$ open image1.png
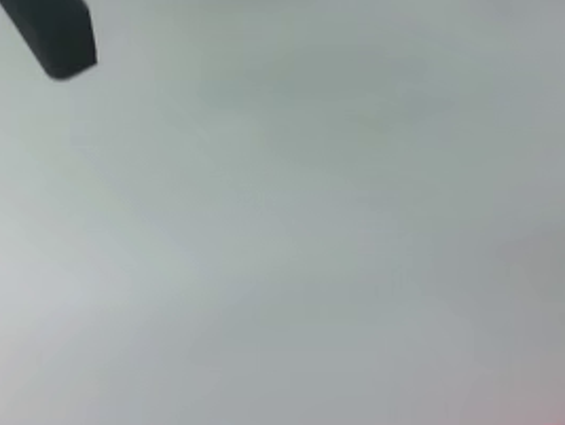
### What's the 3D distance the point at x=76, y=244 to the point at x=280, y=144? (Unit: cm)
6.3 cm.

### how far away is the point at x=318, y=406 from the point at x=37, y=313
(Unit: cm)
8.4 cm.

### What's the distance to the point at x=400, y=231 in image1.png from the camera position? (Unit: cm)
33.2 cm.

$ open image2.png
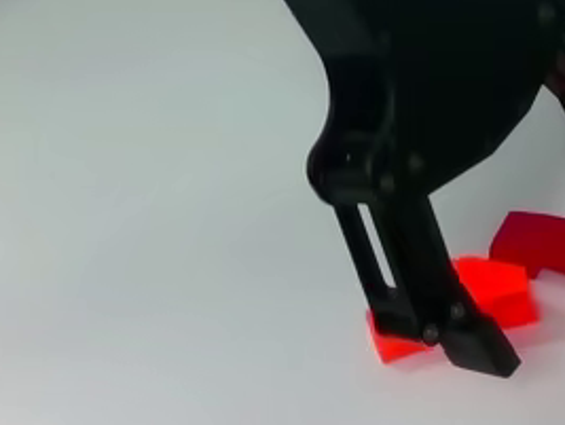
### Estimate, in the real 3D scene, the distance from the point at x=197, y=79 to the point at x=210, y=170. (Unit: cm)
5.9 cm.

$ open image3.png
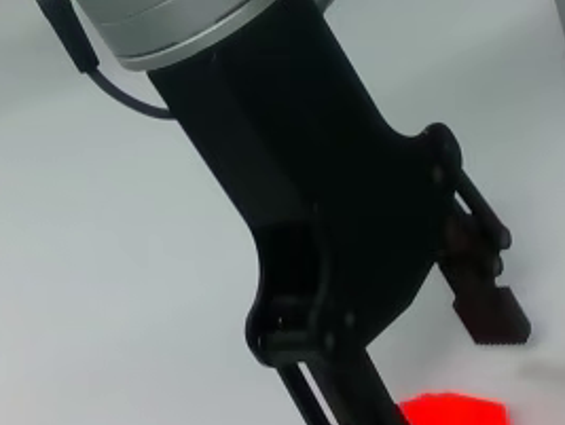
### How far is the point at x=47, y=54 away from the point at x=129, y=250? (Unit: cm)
18.6 cm.

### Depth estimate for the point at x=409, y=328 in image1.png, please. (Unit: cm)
31.5 cm.

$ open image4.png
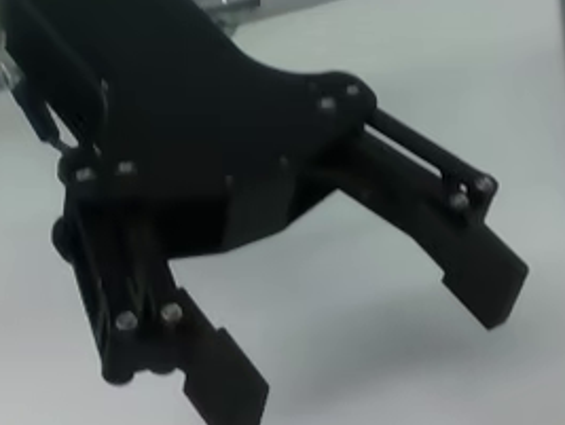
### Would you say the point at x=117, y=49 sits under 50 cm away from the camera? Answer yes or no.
Yes.

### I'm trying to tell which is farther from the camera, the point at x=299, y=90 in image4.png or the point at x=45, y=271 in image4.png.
The point at x=45, y=271 in image4.png.

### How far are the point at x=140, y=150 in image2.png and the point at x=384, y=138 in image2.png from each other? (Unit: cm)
24.6 cm.

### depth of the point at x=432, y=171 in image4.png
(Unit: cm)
35.3 cm.

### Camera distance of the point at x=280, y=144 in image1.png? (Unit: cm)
35.8 cm.

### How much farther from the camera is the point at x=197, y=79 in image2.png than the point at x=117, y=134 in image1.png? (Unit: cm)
17.1 cm.

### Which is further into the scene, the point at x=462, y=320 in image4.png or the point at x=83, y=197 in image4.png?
The point at x=462, y=320 in image4.png.

